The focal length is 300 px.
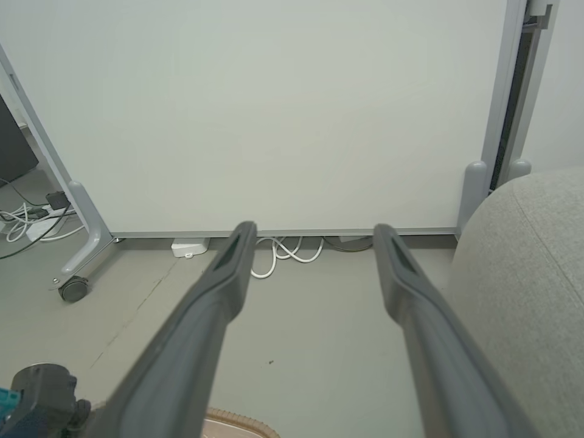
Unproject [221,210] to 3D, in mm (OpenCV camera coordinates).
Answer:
(-175, -22, 757)

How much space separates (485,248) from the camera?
0.296 metres

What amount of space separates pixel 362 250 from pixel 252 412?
0.436 meters

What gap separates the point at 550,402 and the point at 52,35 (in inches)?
35.17

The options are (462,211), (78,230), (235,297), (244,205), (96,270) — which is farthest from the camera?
(78,230)

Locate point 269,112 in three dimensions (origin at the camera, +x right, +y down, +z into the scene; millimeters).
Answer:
(-44, -209, 590)

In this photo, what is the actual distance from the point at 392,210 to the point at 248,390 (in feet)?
1.505

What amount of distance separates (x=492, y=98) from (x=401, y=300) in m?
0.579

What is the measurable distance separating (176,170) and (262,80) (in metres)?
0.300

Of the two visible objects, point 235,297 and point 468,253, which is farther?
point 468,253

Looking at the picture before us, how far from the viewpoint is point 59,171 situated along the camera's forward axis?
2.579ft

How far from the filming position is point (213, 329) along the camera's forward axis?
73mm

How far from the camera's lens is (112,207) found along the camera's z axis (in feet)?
2.701

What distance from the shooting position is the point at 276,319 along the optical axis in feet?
2.056

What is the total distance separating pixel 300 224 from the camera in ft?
2.410

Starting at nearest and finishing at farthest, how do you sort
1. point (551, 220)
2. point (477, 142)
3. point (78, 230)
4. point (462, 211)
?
point (551, 220) → point (477, 142) → point (462, 211) → point (78, 230)

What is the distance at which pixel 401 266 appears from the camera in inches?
3.33

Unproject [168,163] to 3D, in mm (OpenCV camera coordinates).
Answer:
(-285, -127, 709)

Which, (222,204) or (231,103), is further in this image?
(222,204)

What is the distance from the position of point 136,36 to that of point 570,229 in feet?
2.322

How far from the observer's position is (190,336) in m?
0.068

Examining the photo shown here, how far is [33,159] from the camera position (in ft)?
6.173

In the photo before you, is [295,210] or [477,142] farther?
[295,210]
